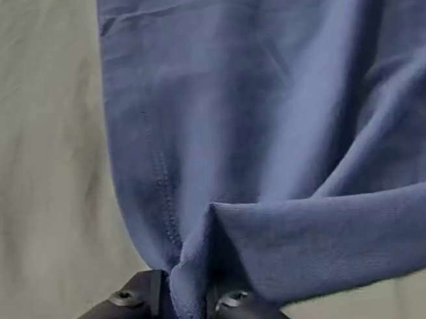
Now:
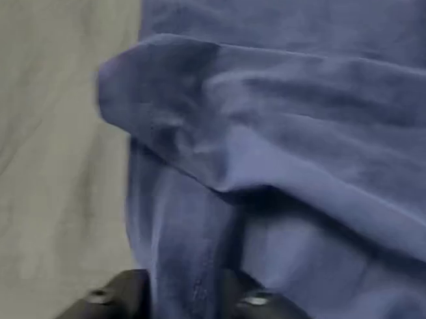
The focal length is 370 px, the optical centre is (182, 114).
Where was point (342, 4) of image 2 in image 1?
out of view
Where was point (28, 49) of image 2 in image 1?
out of view
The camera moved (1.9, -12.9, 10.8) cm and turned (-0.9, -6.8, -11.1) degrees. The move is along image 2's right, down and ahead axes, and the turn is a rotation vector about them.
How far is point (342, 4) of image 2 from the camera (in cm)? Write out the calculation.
In image 1: out of view, so can't triangulate
Depth by eye ≈ 24.2 cm
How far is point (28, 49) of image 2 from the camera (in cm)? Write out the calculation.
In image 1: out of view, so can't triangulate
Depth by eye ≈ 16.9 cm
